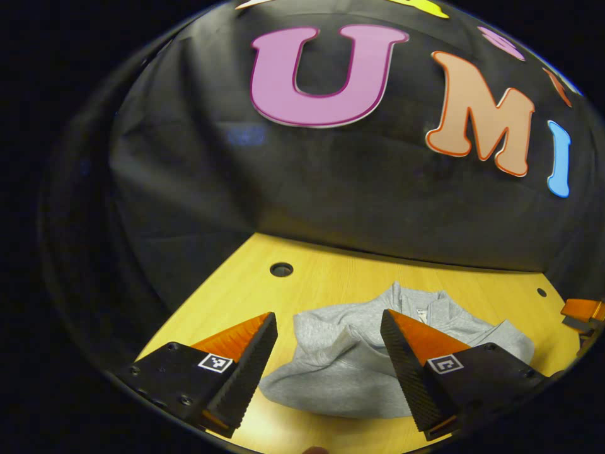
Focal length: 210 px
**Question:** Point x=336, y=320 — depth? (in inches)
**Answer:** 11.1

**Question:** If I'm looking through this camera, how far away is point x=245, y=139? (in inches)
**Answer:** 14.0

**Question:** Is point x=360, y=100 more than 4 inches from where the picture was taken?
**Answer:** yes

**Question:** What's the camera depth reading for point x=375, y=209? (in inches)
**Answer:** 15.2

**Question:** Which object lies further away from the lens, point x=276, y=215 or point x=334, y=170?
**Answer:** point x=276, y=215

